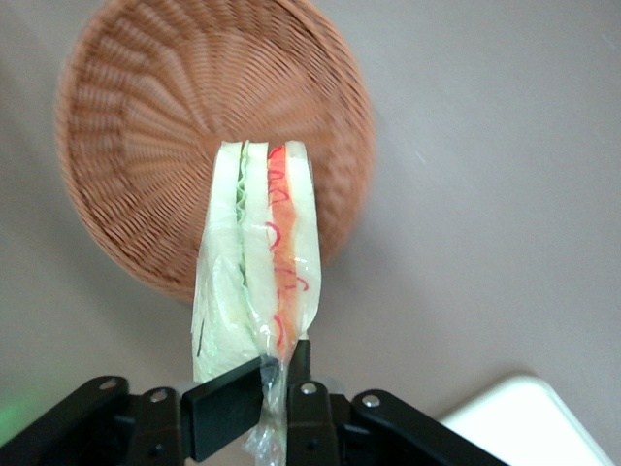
Estimate the distance between the camera and the sandwich at column 258, row 262. I need it in cm. Reply in plain English. -> The sandwich at column 258, row 262 has a depth from the camera of 15.7 centimeters.
Compared with the spot at pixel column 332, row 402, is the basket at column 146, row 127 closer to the camera? -> no
Please tell me the depth of the spot at pixel column 186, row 341 as seen from the camera. I need it in cm. Reply in plain English. -> The spot at pixel column 186, row 341 appears at a camera distance of 43.9 centimeters.
Depth reading at the spot at pixel column 107, row 74 in cm? Reply in plain English. -> The depth of the spot at pixel column 107, row 74 is 35.3 centimeters.
What's the camera depth reading for the tray at column 528, row 422 in cm? Reply in plain English. -> The tray at column 528, row 422 has a depth from the camera of 40.8 centimeters.
Can you tell if the spot at pixel column 456, row 424 is closer to the camera than the spot at pixel column 263, row 148? -> no
Please report the distance between the lens and the spot at pixel column 27, row 176. I need it in cm. Reply in plain English. -> The camera's distance to the spot at pixel column 27, row 176 comes out to 41.8 centimeters.
